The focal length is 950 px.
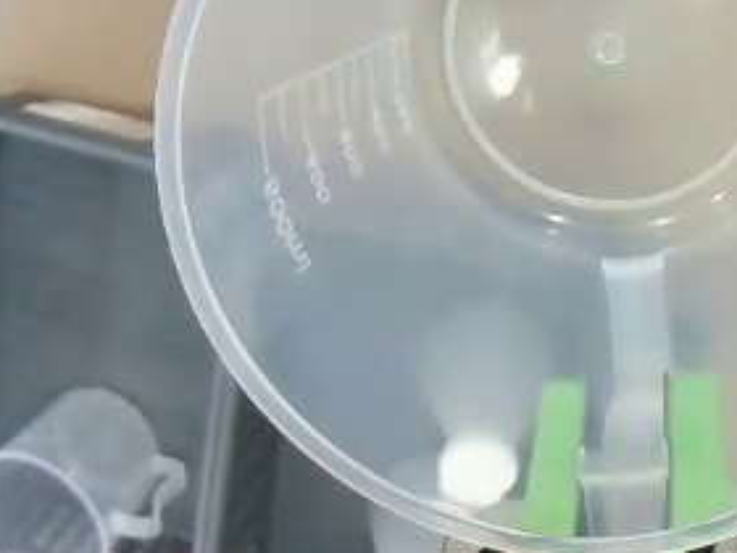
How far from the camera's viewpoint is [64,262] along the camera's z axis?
613 mm

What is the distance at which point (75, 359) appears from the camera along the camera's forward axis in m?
0.63

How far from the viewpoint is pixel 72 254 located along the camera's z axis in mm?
611

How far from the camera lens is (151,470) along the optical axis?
0.61m

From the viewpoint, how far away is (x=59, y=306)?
623mm

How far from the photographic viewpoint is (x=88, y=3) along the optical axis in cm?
56.9

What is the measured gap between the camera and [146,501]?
585 millimetres

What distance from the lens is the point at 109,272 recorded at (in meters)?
0.61

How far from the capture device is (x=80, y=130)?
1.587 feet
